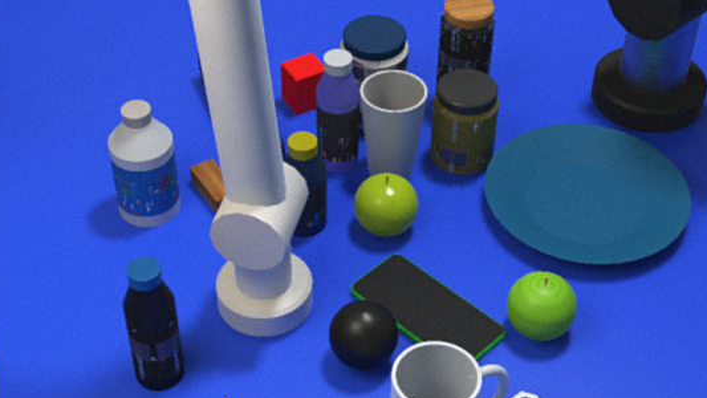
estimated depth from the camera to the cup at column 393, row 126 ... 1.31m
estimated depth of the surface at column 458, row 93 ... 1.34m
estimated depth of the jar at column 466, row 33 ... 1.38m
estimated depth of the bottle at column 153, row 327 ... 1.11m
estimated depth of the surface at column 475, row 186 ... 1.38m
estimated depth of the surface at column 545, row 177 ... 1.39m
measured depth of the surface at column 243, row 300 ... 1.21m
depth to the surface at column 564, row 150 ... 1.41m
